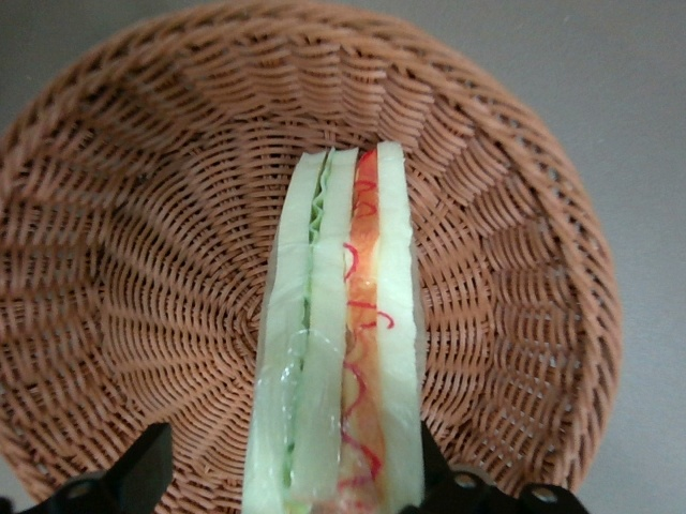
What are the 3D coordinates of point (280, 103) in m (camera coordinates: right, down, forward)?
(-0.030, -0.073, 0.191)

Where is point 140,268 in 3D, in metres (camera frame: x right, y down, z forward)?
(-0.108, 0.003, 0.218)

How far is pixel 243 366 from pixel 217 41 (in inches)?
6.15

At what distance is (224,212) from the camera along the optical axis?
21.0 cm

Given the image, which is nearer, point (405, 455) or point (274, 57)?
point (405, 455)

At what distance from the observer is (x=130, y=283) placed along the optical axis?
8.65 inches

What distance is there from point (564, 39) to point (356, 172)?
4.88 inches

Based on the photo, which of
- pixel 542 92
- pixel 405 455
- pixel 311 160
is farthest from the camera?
pixel 542 92

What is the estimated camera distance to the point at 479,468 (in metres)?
0.199

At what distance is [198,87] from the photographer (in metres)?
0.178

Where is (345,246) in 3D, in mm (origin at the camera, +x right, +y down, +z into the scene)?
(0, -5, 147)

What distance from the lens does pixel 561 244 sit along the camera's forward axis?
160 mm

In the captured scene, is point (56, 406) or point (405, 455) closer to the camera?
point (405, 455)

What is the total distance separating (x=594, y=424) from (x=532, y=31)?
18.0cm

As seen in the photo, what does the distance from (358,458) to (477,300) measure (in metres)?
0.120

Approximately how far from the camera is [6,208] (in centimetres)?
18.2

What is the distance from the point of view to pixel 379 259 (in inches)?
5.69

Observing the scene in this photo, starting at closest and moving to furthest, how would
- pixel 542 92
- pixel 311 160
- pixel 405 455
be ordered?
pixel 405 455
pixel 311 160
pixel 542 92

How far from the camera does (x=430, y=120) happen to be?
0.170 meters

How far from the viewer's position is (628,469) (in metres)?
0.237

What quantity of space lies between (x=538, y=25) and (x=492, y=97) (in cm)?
7.9

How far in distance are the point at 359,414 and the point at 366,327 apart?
0.027 metres

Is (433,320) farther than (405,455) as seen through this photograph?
Yes
